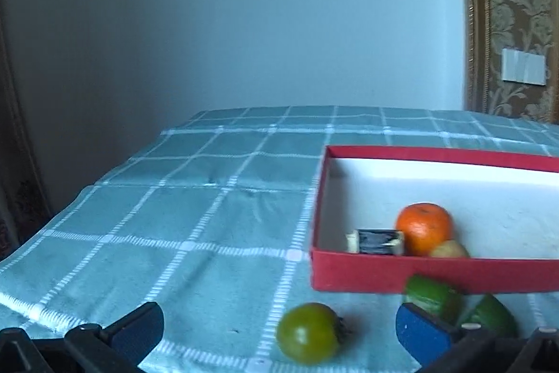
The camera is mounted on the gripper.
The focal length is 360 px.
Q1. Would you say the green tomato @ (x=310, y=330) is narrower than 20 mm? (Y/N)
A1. N

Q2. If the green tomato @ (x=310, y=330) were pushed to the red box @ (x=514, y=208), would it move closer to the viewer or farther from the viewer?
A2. farther

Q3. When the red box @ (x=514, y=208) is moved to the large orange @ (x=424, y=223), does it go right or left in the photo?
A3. left

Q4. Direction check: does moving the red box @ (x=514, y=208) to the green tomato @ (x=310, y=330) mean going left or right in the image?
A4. left

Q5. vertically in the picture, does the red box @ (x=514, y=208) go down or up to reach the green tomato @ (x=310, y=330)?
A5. down

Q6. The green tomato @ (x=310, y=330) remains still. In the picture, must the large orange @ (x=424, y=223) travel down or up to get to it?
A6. down

